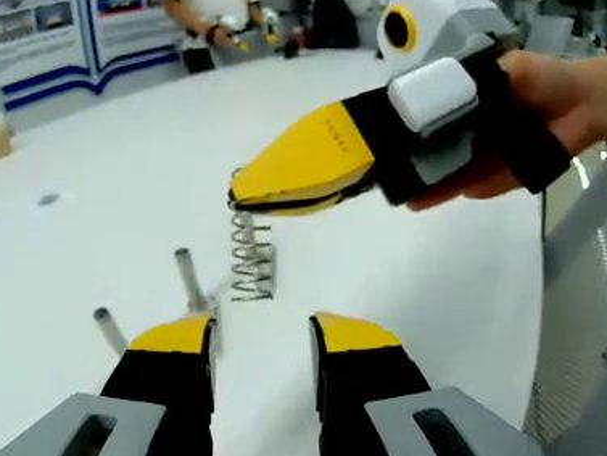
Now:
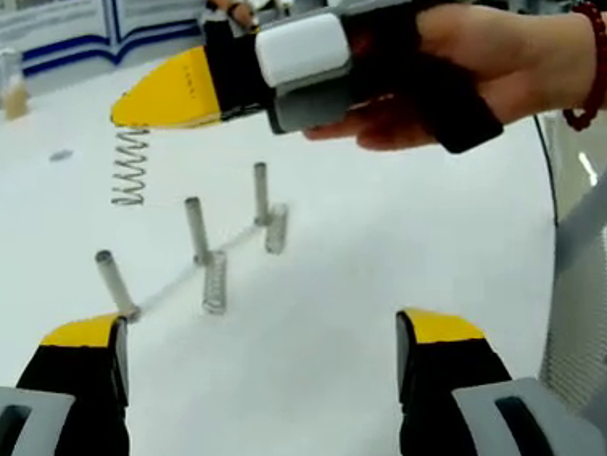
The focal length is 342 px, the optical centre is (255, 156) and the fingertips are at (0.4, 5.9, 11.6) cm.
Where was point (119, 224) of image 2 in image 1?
[113, 273]
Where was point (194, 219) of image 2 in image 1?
[184, 270]
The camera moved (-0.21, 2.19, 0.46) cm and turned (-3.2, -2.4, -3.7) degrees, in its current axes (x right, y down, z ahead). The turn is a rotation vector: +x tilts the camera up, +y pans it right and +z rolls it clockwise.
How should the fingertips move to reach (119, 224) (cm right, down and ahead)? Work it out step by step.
Match in image 1: (113, 273)
Lens distortion: too large to triangulate
Estimated depth: about 30.8 cm
Right of the camera: about -13.1 cm
Down from the camera: about 6.6 cm
From the fingertips = (right, down, depth) - fingertips = (-13.1, 6.6, 30.8) - (0.4, 5.9, 11.6) = (-13.5, 0.7, 19.2) cm
Would the fingertips close on that exact spot? no
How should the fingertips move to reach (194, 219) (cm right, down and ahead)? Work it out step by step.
Match in image 1: (184, 270)
Lens distortion: too large to triangulate
Estimated depth: about 23.9 cm
Right of the camera: about -4.4 cm
Down from the camera: about 4.5 cm
From the fingertips = (right, down, depth) - fingertips = (-4.4, 4.5, 23.9) - (0.4, 5.9, 11.6) = (-4.8, -1.4, 12.3) cm
Would the fingertips close on that exact spot? no
